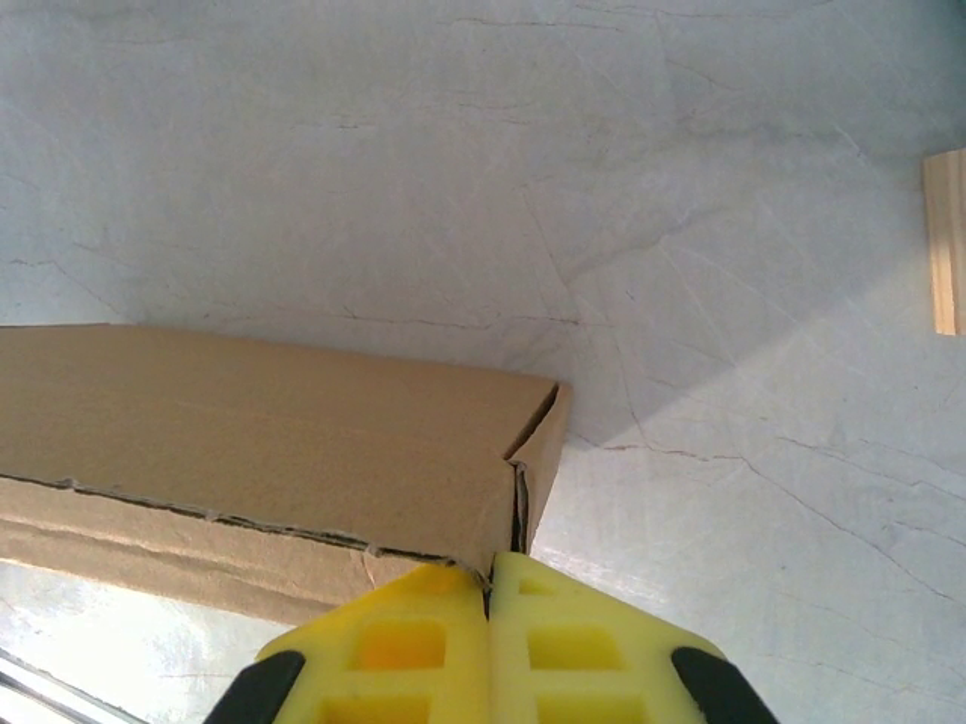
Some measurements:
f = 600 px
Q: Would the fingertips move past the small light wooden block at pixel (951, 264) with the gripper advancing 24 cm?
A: yep
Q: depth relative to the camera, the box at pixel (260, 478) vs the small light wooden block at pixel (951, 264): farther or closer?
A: closer
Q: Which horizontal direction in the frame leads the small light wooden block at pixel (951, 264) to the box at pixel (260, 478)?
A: left
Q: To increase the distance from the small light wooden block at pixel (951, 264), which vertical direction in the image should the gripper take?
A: down
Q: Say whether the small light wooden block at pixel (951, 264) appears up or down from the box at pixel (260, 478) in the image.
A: up
